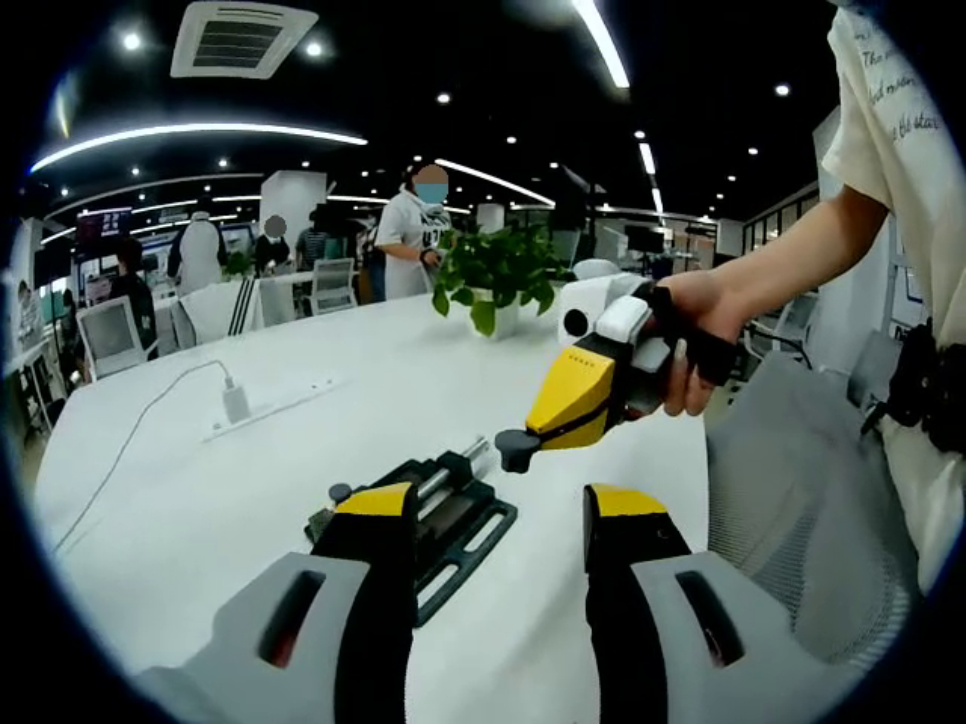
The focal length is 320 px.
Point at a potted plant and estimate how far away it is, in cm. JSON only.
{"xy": [498, 272], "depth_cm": 73.3}
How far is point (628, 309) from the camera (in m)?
0.158
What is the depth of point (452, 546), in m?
0.222
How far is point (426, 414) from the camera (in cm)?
44.6
